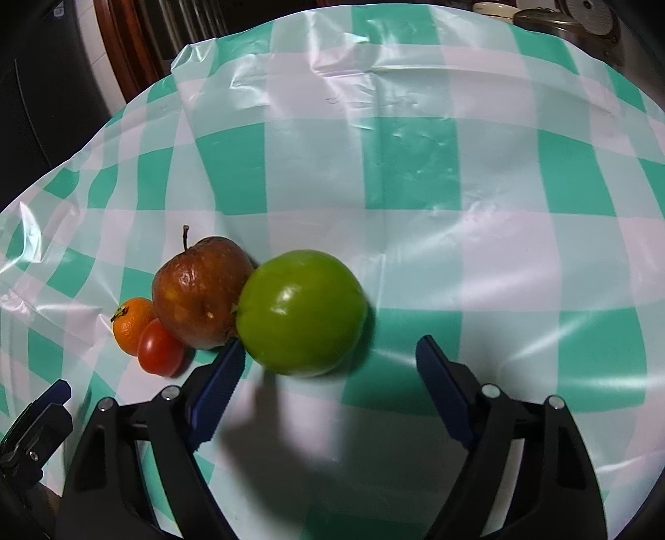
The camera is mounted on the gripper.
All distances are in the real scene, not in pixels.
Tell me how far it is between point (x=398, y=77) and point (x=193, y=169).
I'd say 15.7 centimetres.
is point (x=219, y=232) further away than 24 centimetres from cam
No
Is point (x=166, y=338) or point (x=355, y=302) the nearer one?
It's point (x=355, y=302).
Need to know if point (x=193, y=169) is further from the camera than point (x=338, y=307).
Yes
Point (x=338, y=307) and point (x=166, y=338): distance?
My estimate is 11.2 centimetres.
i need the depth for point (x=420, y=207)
Point (x=420, y=207) sits about 13.6 centimetres away.
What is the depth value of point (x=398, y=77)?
The camera is 11.7 centimetres from point (x=398, y=77).
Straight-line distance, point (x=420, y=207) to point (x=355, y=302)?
roughly 6.9 centimetres
